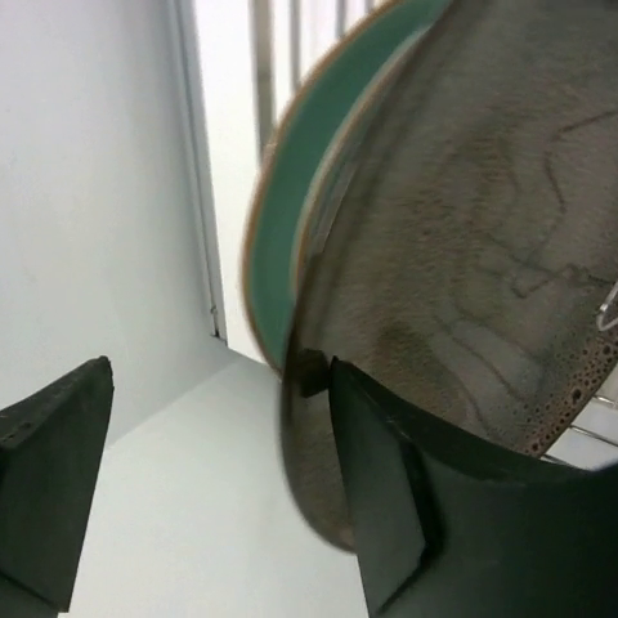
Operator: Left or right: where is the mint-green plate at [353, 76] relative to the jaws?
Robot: Right
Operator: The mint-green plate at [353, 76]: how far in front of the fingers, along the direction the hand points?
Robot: 8.3 centimetres
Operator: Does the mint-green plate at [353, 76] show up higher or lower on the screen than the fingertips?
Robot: Higher
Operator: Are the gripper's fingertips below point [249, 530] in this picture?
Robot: No
